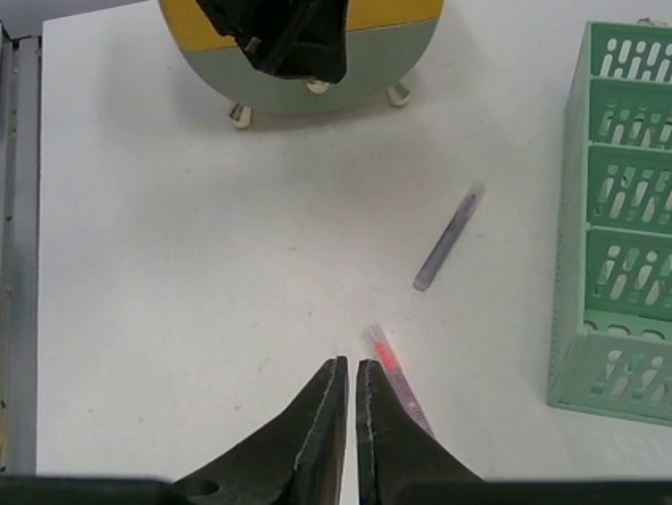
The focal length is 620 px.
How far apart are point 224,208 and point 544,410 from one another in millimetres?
311

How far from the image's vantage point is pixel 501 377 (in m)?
0.415

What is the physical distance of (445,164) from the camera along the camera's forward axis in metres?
0.559

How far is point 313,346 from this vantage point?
445mm

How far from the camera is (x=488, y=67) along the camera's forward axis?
64.8 cm

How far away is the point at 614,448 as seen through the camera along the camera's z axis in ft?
1.226

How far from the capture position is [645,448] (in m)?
0.371

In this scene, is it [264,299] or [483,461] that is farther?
[264,299]

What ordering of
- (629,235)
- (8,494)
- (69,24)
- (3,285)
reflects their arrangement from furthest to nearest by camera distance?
(69,24) > (3,285) > (629,235) > (8,494)

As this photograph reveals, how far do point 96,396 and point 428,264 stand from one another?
0.259 metres

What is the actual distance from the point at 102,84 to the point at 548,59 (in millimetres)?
468

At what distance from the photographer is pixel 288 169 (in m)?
0.573

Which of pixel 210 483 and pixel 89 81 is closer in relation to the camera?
pixel 210 483

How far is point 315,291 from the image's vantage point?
47.9cm

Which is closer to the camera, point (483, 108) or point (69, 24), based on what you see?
point (483, 108)

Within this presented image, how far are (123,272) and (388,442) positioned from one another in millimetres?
453

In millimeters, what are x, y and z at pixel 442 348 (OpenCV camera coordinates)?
(76, 68, 435)

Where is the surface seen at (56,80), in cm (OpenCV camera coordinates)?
(-29.8, -18.3, 70.1)

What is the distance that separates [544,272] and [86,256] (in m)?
0.369

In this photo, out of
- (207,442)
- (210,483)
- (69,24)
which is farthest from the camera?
(69,24)

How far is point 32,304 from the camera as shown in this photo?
506 mm

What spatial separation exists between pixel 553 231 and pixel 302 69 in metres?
0.242

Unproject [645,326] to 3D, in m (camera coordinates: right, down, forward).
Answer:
(0.220, 0.052, 0.423)
